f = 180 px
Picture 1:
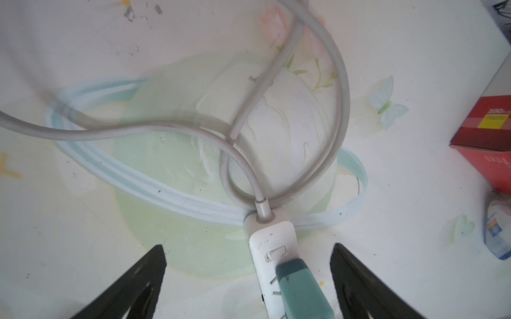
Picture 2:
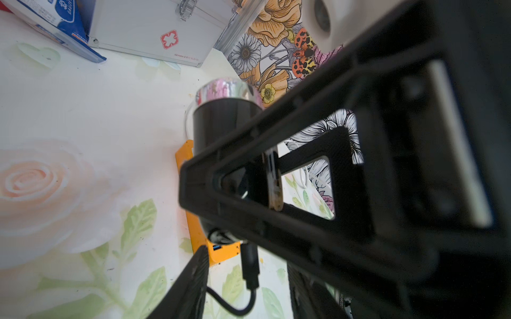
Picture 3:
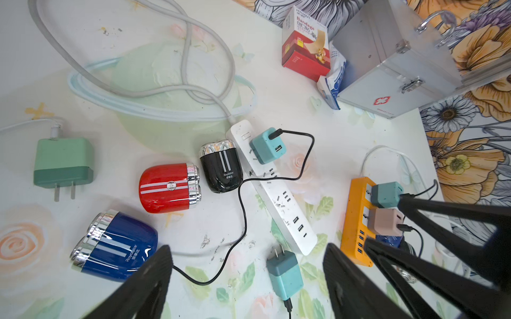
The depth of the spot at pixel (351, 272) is 7.3cm.
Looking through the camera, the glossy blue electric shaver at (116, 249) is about 18.0cm away.
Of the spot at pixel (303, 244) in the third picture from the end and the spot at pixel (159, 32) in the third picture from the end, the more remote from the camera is the spot at pixel (303, 244) in the third picture from the end.
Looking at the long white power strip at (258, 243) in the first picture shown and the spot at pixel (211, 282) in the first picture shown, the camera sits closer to the long white power strip at (258, 243) in the first picture shown.
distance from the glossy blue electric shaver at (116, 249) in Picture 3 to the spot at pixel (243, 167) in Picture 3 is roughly 18.4cm
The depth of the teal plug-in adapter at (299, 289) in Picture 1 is 13.0cm.
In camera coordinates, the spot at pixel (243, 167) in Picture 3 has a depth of 29.8cm.
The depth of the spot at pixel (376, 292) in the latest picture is 6.4cm.
